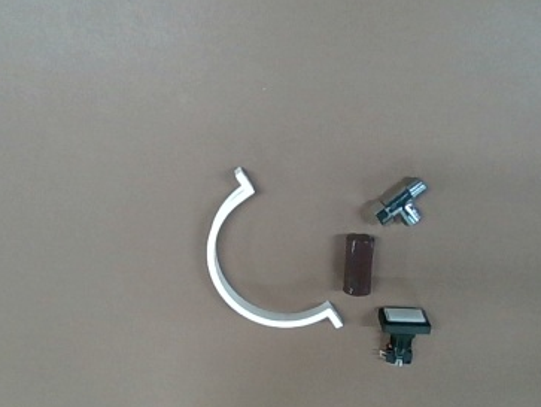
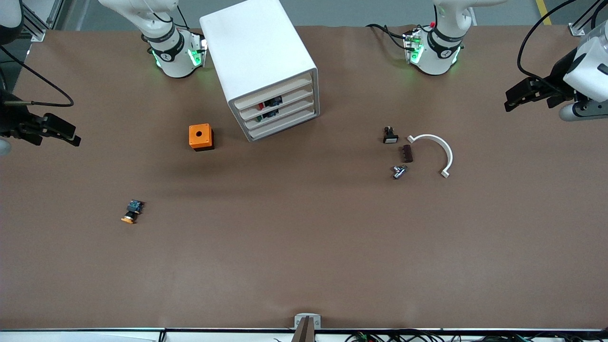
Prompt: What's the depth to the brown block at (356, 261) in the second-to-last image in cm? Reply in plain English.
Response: Estimated at 59.7 cm.

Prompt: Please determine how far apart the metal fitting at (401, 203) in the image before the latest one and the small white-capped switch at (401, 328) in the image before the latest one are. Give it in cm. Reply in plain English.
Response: Best guess: 13.1 cm.

